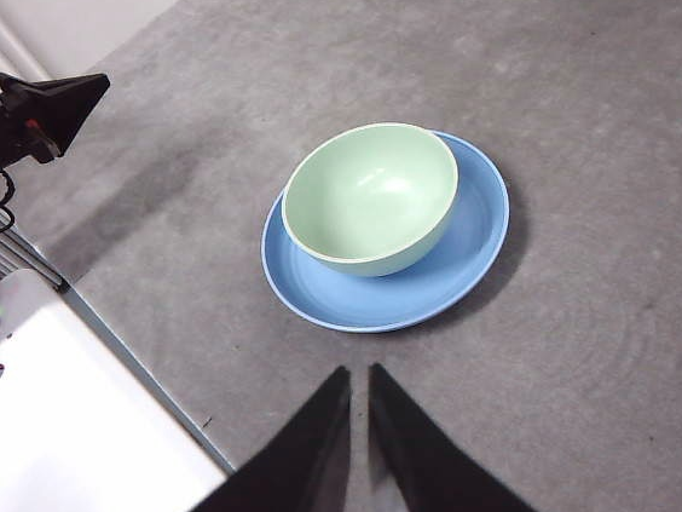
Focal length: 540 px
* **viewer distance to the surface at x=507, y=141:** 46.7 cm
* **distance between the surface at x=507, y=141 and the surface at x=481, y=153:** 4.8 cm
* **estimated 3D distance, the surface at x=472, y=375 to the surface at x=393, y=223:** 14.1 cm
